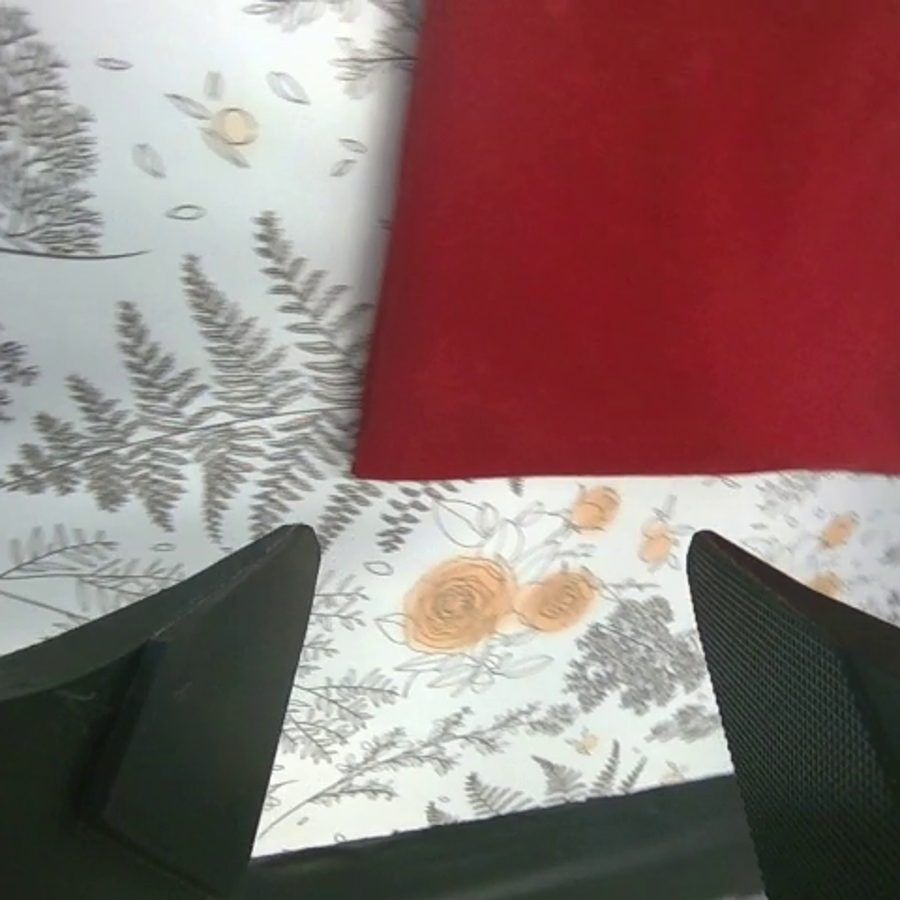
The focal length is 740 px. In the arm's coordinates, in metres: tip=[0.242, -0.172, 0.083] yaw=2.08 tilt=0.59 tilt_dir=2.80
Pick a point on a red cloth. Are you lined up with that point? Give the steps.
Red cloth: pixel (707, 235)
Where the gripper would land: (396, 425)
Error right in the picture ≈ 0.094 m
Error up in the picture ≈ 0.043 m
Picture right, in the arm's axes = (cos(yaw), sin(yaw)) = (cos(2.08), sin(2.08)) = (-0.487, 0.873)
Picture up, in the arm's axes = (-sin(yaw), cos(yaw)) = (-0.873, -0.487)
Move = error right * picture right + error up * picture up = 0.094 * (-0.487, 0.873) + 0.043 * (-0.873, -0.487) = (-0.083, 0.061) m
Goal = tip + move = (0.242, -0.172) + (-0.083, 0.061) = (0.159, -0.111) m
Length of the move = sqrt((-0.083)^2 + 0.061^2) = 0.103 m
Lined up (within 0.02 m)? 0.103 >= 0.02, so no
